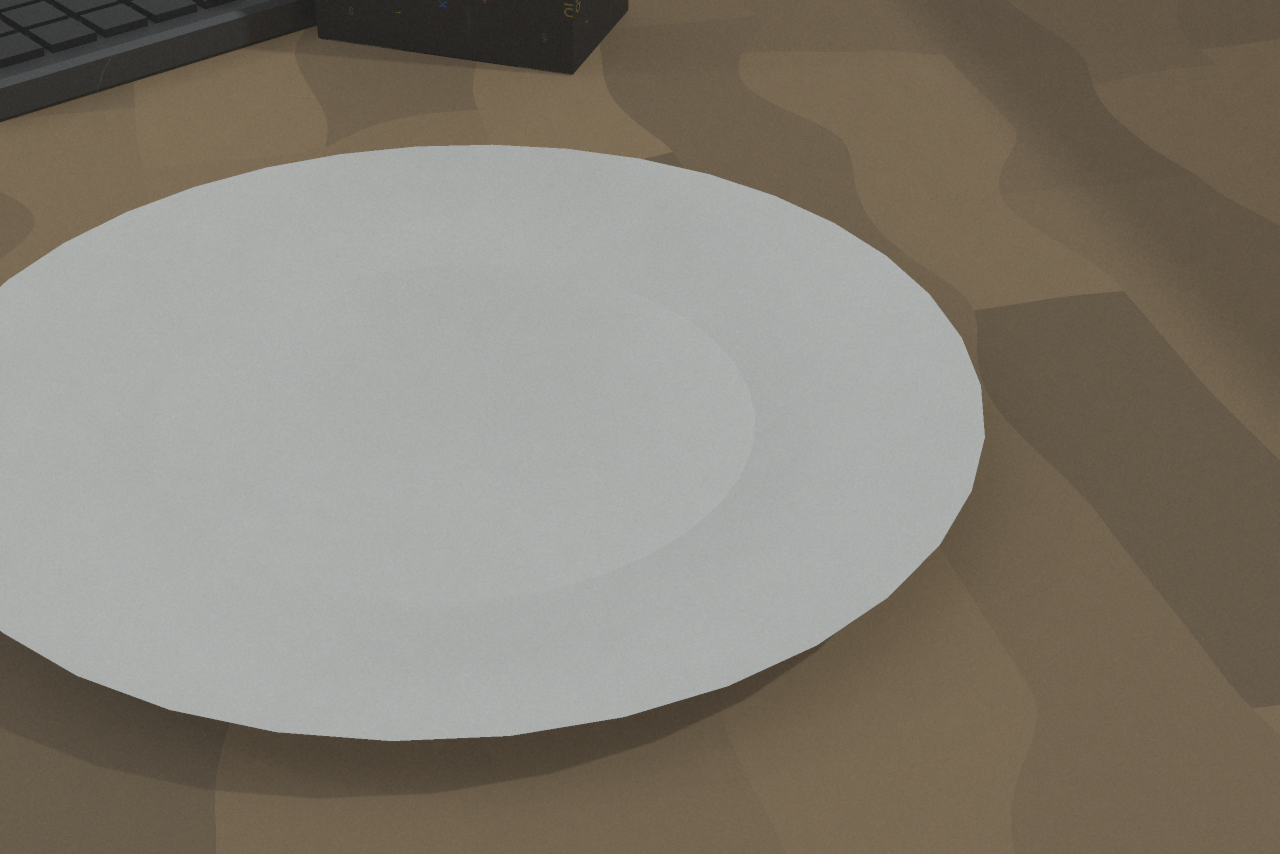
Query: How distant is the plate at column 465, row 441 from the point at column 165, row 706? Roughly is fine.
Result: 12 cm
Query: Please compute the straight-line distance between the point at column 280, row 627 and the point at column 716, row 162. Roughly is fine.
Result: 26 cm
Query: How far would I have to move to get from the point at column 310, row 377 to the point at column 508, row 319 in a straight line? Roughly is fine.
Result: 6 cm
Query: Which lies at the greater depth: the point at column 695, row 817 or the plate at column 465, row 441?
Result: the plate at column 465, row 441
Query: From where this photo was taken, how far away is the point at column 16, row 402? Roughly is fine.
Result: 48 cm
